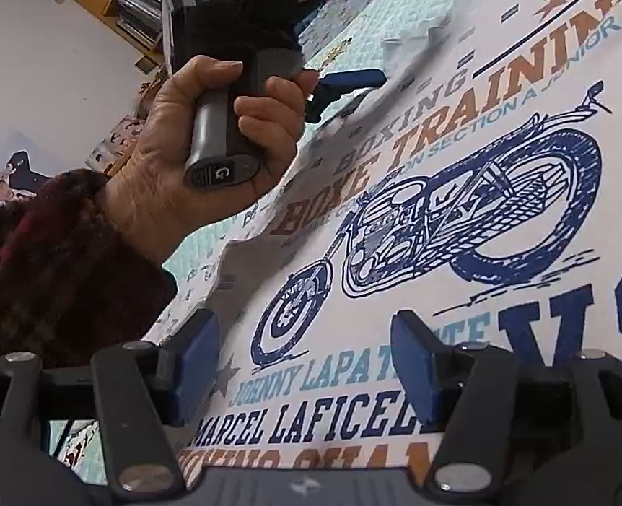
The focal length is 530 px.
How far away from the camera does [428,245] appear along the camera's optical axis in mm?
190

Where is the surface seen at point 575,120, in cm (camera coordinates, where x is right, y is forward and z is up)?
(8.7, 15.8, 4.2)

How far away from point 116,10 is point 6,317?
107.21 inches

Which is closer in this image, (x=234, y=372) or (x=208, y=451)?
(x=208, y=451)

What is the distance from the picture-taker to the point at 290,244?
1.066 ft

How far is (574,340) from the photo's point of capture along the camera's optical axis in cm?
11.0

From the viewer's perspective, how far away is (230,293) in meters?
0.339

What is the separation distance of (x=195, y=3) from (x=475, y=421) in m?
0.338

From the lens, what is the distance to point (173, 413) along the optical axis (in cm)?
9.0

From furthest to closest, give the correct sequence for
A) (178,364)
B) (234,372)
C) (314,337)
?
(234,372), (314,337), (178,364)

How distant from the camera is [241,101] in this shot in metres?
0.320

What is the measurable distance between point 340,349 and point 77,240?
0.195 metres

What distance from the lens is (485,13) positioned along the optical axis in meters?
0.299

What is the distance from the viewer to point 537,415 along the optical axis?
8.5cm

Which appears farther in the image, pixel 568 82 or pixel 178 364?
pixel 568 82

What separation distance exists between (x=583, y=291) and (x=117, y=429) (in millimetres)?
103

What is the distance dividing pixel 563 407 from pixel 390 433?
7.0 cm

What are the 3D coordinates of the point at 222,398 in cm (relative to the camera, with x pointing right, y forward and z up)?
(-4.4, 26.4, -7.4)

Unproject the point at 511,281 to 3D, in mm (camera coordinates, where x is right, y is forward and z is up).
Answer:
(55, 142, -9)

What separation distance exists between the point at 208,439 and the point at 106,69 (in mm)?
2675

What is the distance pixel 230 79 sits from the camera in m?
0.329

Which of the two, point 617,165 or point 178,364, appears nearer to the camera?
point 178,364

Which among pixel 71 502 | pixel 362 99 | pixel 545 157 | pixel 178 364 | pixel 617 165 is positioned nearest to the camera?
pixel 71 502
